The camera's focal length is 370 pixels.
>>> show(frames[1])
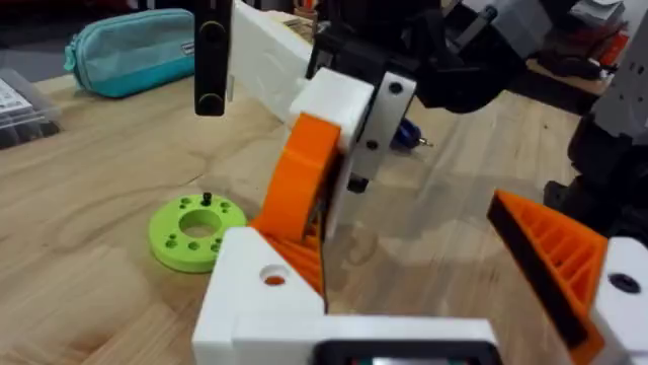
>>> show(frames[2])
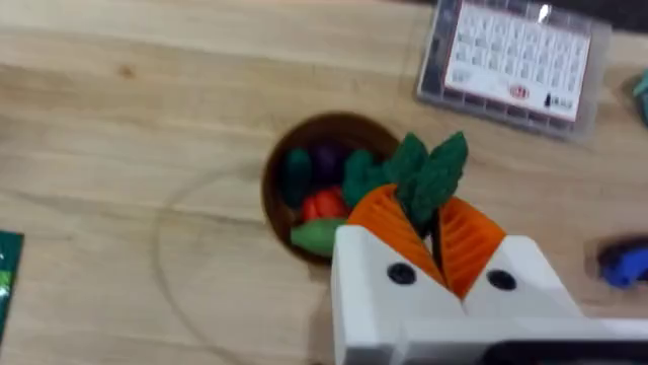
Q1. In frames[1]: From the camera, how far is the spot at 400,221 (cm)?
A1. 43.8 cm

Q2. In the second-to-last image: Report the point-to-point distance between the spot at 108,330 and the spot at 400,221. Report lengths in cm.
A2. 30.8 cm

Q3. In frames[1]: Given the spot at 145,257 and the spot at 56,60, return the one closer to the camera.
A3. the spot at 145,257

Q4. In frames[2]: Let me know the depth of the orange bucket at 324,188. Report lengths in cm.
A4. 37.4 cm

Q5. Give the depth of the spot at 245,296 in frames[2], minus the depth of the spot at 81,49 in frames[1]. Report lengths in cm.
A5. -8.4 cm

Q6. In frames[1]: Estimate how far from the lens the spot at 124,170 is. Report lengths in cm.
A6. 42.1 cm

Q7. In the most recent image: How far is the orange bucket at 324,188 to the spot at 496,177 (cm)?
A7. 20.9 cm

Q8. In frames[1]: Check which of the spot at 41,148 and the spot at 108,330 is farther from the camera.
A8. the spot at 41,148

